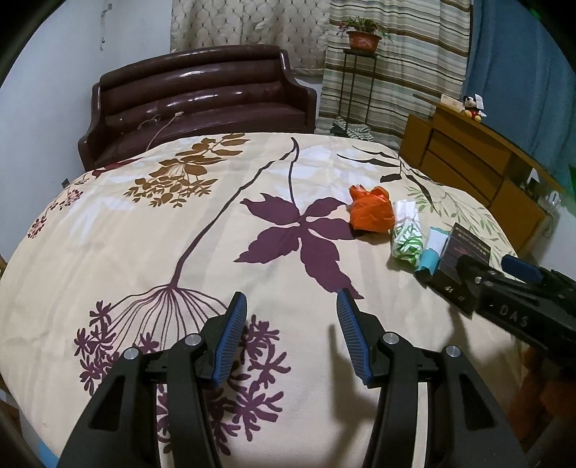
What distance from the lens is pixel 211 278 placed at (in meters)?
0.155

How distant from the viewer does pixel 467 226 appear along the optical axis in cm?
22.6

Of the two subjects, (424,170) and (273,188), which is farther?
(424,170)

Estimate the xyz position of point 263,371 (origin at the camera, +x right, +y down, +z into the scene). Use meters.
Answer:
(-0.016, 0.076, 0.113)

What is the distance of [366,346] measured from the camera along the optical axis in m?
0.073

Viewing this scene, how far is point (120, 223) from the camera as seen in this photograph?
0.191 metres

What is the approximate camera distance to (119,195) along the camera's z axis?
0.229 meters

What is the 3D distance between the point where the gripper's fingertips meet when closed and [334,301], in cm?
3.7

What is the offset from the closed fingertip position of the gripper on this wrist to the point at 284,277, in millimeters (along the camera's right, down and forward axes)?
(-5, -9, 32)

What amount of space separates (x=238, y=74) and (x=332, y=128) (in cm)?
102.3

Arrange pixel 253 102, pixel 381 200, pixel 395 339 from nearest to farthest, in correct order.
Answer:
1. pixel 395 339
2. pixel 381 200
3. pixel 253 102

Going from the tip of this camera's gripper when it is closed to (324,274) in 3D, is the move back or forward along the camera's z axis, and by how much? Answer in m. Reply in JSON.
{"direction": "forward", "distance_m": 0.036}

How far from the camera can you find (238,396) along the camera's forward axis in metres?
0.100

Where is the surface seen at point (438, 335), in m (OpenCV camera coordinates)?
(0.112, 0.071, 0.130)

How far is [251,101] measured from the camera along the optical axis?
1674mm

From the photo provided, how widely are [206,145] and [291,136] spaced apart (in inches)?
6.90

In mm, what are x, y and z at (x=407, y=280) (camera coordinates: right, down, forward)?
(97, 32, 165)

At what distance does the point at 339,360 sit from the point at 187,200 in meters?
0.216

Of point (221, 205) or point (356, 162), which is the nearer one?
point (221, 205)

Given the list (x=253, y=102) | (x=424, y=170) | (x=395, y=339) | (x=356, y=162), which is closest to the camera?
(x=395, y=339)

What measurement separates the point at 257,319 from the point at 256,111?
1748mm

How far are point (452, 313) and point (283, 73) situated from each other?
226.5 centimetres

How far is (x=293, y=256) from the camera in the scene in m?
0.177

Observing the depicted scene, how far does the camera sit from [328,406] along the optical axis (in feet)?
0.325

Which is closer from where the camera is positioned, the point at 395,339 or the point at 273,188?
the point at 395,339

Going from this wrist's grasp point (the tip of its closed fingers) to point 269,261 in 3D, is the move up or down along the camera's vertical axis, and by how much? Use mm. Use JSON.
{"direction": "up", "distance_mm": 19}

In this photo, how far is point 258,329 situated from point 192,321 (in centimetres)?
4.4
